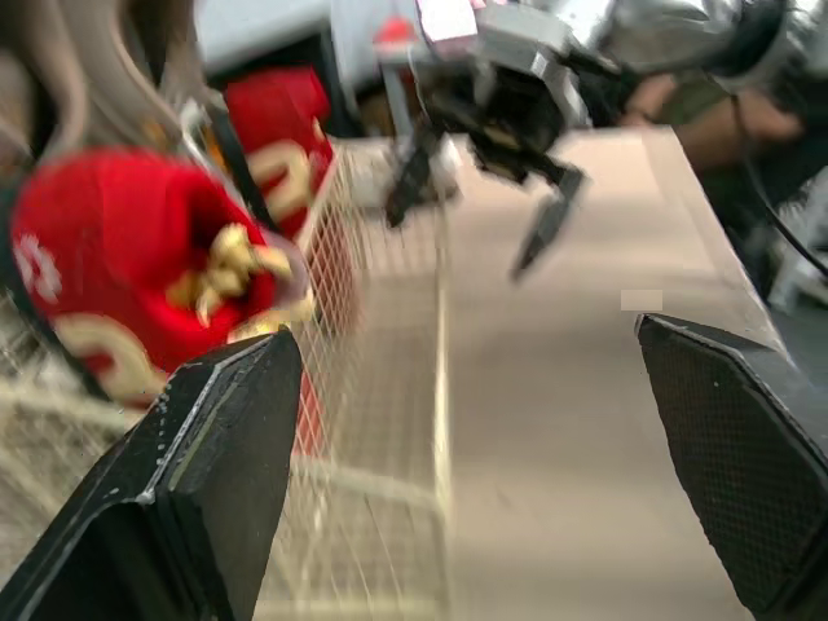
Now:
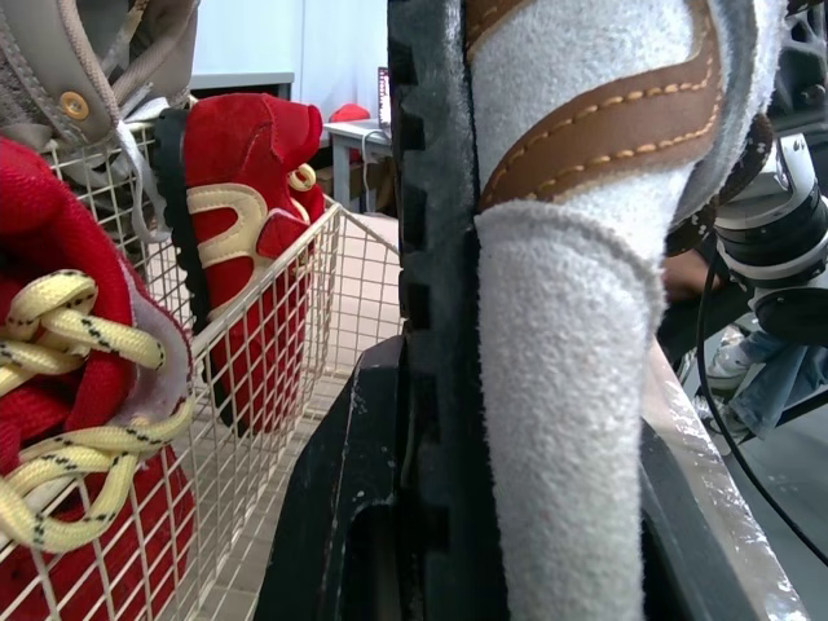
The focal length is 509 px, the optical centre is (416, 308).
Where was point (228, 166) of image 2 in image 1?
[268, 143]
